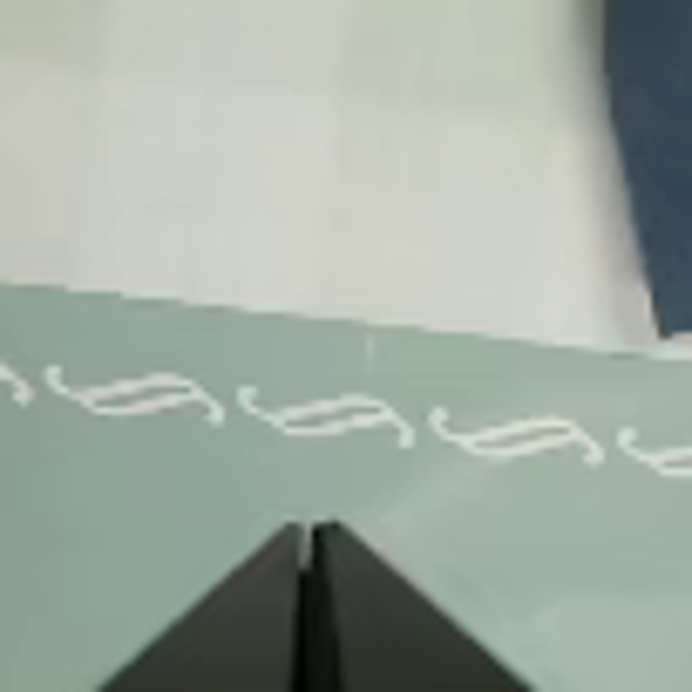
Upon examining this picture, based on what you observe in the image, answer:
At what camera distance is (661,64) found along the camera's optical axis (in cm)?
27.7

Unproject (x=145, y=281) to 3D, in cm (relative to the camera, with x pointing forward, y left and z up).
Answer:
(29.3, 3.8, 1.2)

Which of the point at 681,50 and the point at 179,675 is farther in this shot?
the point at 681,50

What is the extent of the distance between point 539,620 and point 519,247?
8.0 cm

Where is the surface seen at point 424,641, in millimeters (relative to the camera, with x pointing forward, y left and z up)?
(157, -8, -29)

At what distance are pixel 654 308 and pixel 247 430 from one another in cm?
8.1

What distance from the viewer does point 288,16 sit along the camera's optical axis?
0.907ft

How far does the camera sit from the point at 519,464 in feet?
1.01

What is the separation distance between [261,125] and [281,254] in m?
0.03

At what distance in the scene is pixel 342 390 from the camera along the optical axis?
11.92 inches

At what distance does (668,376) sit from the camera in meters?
0.30

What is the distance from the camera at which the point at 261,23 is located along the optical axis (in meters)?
0.28

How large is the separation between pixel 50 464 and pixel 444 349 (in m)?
0.08

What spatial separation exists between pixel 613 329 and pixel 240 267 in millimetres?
72

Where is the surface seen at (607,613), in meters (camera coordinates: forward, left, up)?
(0.322, -0.053, -0.054)

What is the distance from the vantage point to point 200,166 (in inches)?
11.25

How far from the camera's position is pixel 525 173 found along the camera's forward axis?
0.948 ft

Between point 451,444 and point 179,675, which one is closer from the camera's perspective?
point 179,675

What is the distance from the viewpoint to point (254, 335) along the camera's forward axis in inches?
11.71

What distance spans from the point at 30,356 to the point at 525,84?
0.11m
